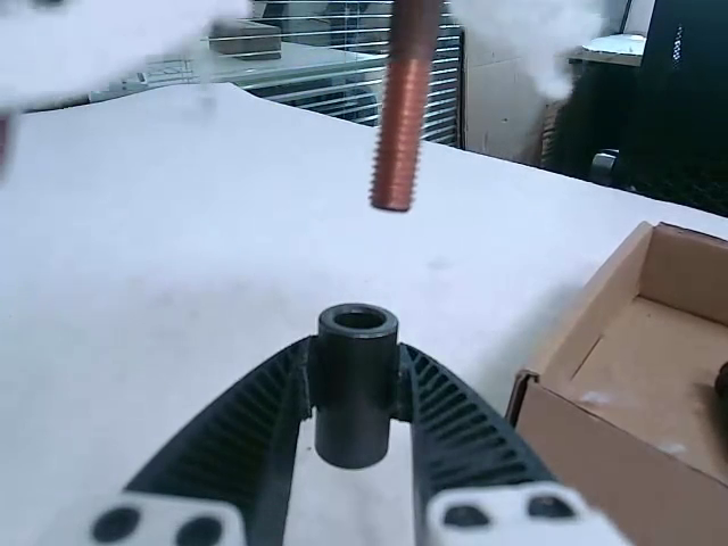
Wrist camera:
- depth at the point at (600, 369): 21.6 cm
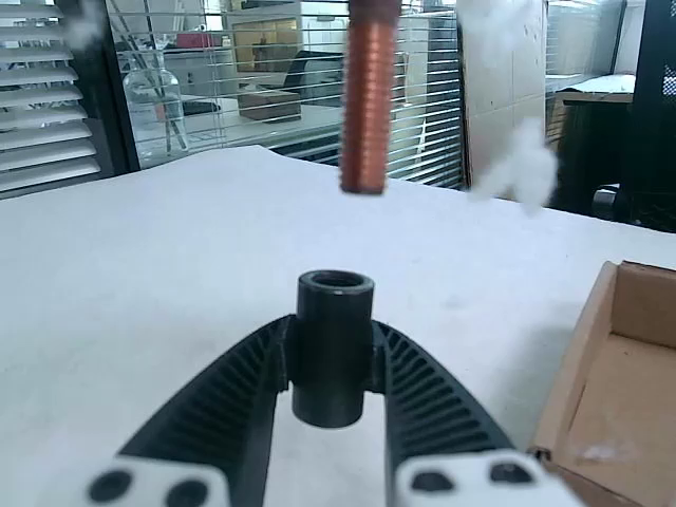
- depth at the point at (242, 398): 9.6 cm
